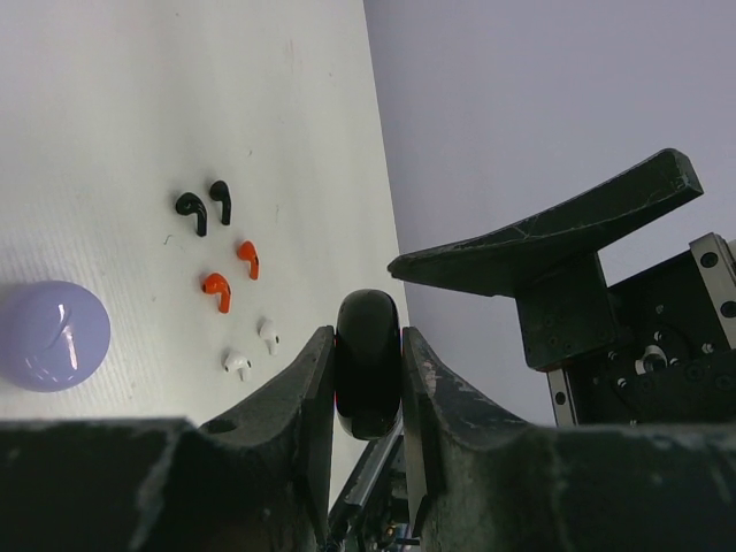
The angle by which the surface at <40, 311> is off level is 21 deg.
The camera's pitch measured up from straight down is 70 deg.
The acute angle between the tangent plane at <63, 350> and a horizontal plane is 2 deg.
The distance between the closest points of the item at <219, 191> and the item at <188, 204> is 2 centimeters.
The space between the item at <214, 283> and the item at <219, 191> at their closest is 4 centimeters.
